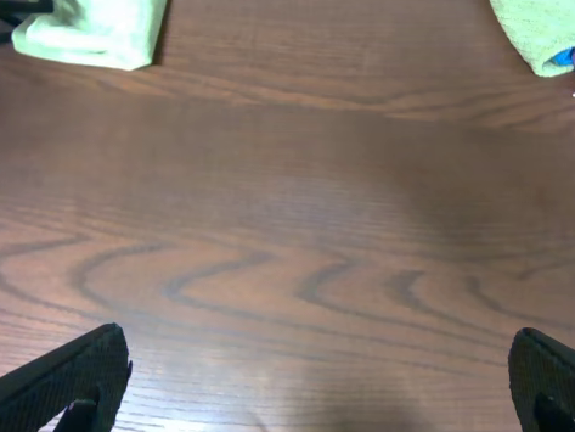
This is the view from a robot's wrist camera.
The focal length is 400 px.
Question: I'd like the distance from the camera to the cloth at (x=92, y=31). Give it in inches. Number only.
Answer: 19.3

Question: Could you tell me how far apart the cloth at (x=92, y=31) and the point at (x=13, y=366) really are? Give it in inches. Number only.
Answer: 15.1

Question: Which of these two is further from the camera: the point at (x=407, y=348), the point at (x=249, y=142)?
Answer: point at (x=249, y=142)

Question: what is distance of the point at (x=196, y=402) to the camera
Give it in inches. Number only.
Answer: 14.9

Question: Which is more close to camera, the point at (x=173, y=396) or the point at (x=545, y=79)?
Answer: point at (x=173, y=396)

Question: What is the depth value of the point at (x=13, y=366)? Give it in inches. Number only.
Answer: 15.6

